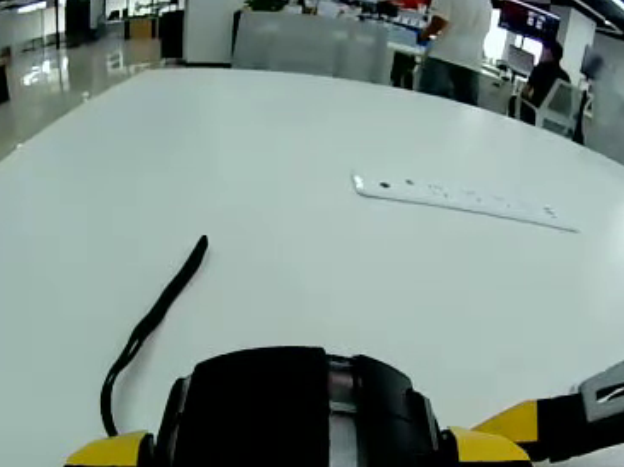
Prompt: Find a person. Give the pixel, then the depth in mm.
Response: column 466, row 34, 2297 millimetres

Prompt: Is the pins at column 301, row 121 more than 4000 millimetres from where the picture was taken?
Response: Not in this picture.

